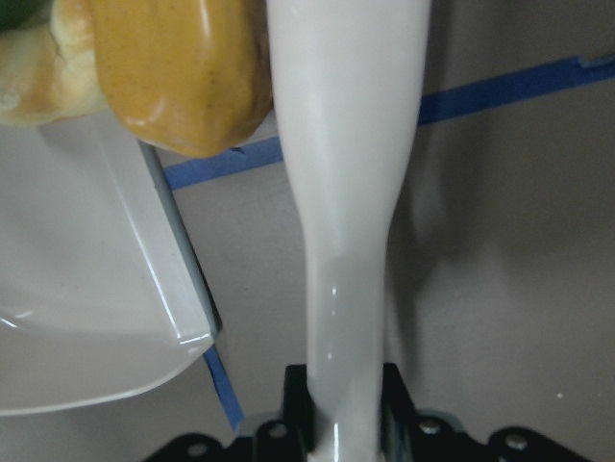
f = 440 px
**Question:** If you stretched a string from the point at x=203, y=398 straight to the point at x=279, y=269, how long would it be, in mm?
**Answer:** 93 mm.

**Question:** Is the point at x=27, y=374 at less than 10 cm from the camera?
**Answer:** No.

